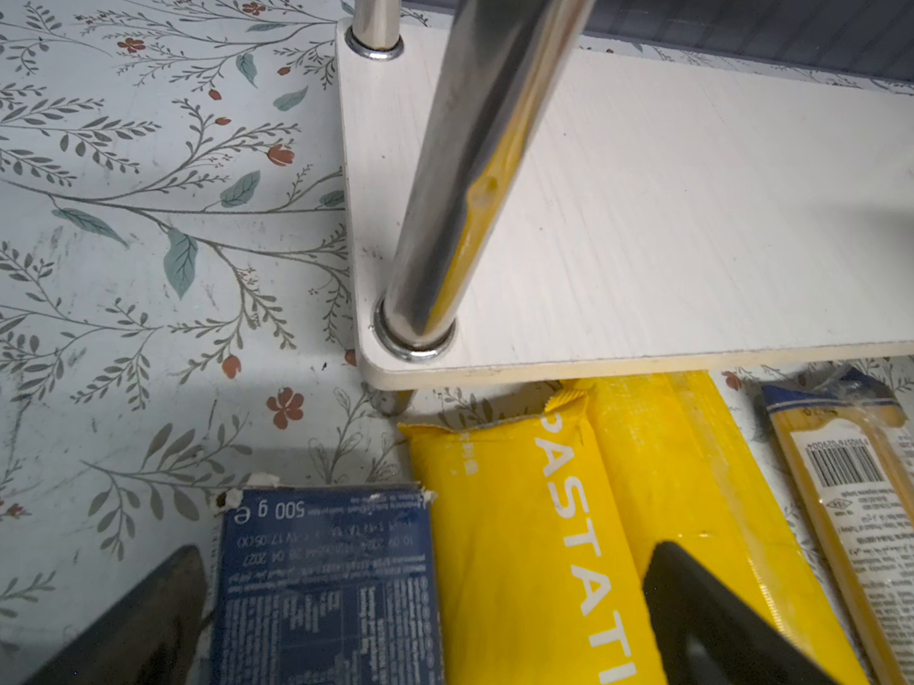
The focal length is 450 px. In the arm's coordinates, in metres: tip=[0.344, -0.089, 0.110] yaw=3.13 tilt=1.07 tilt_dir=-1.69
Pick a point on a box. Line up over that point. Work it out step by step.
Box: at (324, 604)
Going straight down, the gripper lands at: (387, 587)
Offset right in the picture: about -0.019 m
Offset up in the picture: about -0.004 m
Picture right, in the arm's axes = (cos(yaw), sin(yaw)) = (cos(3.13), sin(3.13)) = (-1.000, 0.012)
Picture up, in the arm's axes = (-sin(yaw), cos(yaw)) = (-0.012, -1.000)
Move = offset right * picture right + offset up * picture up = -0.019 * (-1.000, 0.012) + (-0.004) * (-0.012, -1.000) = (0.019, 0.004) m
New position = tip + move = (0.344, -0.089) + (0.019, 0.004) = (0.363, -0.085) m
Length of the move = sqrt(0.019^2 + 0.004^2) = 0.019 m
Lined up before moving (within 0.02 m)? 0.019 < 0.02, so yes
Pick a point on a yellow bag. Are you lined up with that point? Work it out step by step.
Yellow bag: at (533, 571)
Going straight down, the gripper lands at: (387, 587)
Offset right in the picture: about 0.055 m
Offset up in the picture: about 0.007 m
Picture right, in the arm's axes = (cos(yaw), sin(yaw)) = (cos(3.13), sin(3.13)) = (-1.000, 0.012)
Picture up, in the arm's axes = (-sin(yaw), cos(yaw)) = (-0.012, -1.000)
Move = offset right * picture right + offset up * picture up = 0.055 * (-1.000, 0.012) + 0.007 * (-0.012, -1.000) = (-0.055, -0.006) m
New position = tip + move = (0.344, -0.089) + (-0.055, -0.006) = (0.289, -0.095) m
Length of the move = sqrt((-0.055)^2 + (-0.006)^2) = 0.055 m
Lined up (within 0.02 m)? 0.055 >= 0.02, so no
